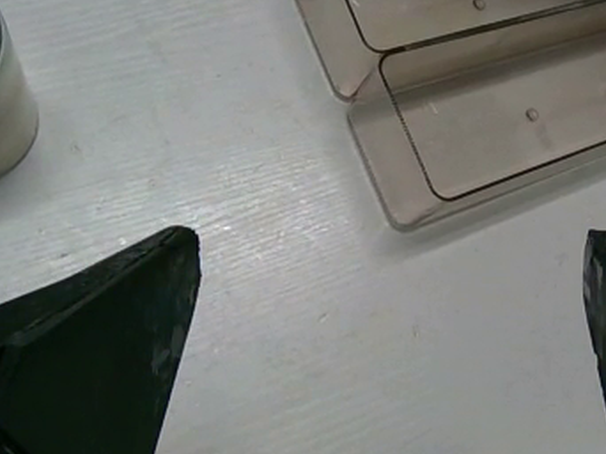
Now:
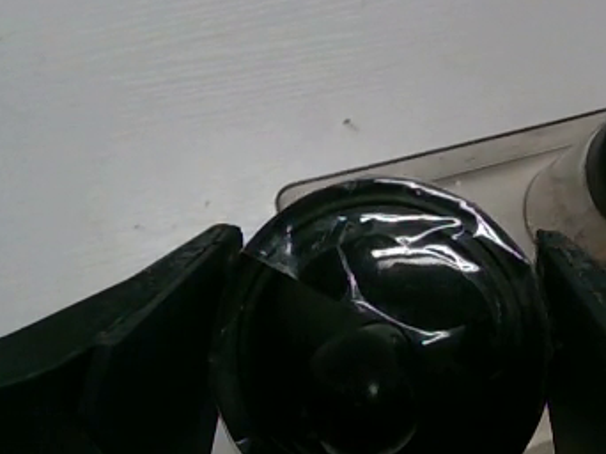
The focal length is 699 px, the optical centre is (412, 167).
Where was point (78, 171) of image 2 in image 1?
out of view
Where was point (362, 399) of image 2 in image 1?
moved
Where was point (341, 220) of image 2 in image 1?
moved
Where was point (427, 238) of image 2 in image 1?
out of view
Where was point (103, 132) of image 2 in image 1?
out of view
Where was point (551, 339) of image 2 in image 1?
on the gripper
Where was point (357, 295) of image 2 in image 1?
out of view
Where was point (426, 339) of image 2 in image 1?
out of view
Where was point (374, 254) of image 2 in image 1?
out of view
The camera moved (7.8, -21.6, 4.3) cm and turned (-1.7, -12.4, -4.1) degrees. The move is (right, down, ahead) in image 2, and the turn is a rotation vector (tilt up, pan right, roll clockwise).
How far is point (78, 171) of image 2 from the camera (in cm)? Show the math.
Same point in image 1: out of view, so can't triangulate
Depth ≈ 36.5 cm
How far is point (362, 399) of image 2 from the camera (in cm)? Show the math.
Same point in image 1: it moved, so can't triangulate
Depth ≈ 10.6 cm
